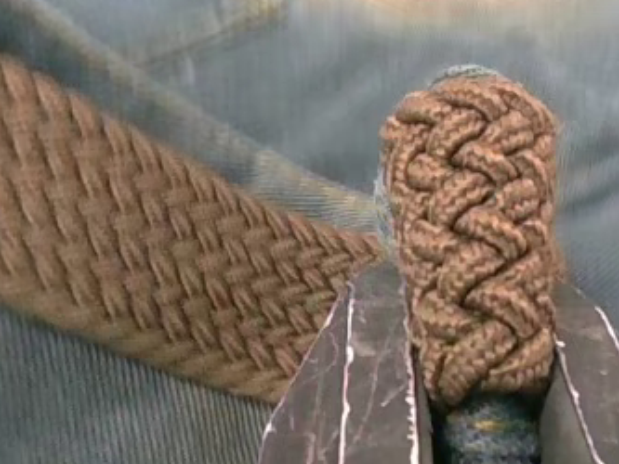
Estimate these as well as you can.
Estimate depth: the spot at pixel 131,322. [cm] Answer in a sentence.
The distance between the lens and the spot at pixel 131,322 is 10.9 cm.
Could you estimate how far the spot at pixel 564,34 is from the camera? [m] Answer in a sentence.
The spot at pixel 564,34 lies at roughly 0.208 m from the camera.
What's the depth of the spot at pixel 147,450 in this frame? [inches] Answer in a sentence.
In camera coordinates, the spot at pixel 147,450 has a depth of 4.2 in.
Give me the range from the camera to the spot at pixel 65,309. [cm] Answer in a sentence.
From the viewpoint of this photo, the spot at pixel 65,309 is 10.9 cm away.
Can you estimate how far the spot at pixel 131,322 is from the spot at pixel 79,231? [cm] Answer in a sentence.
A string stretched from the spot at pixel 79,231 to the spot at pixel 131,322 would measure 1.6 cm.
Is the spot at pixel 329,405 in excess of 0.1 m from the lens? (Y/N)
N
